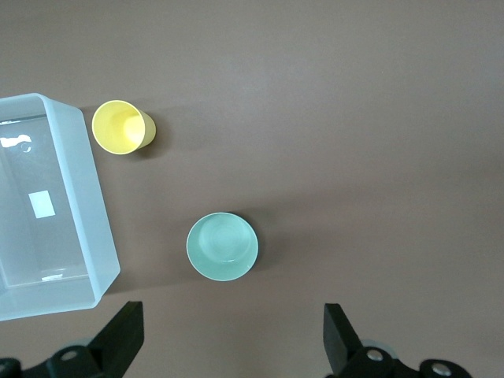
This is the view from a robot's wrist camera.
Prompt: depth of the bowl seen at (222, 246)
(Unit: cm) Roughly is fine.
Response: Approximately 55 cm.

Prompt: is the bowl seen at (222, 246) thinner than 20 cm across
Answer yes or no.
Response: Yes.

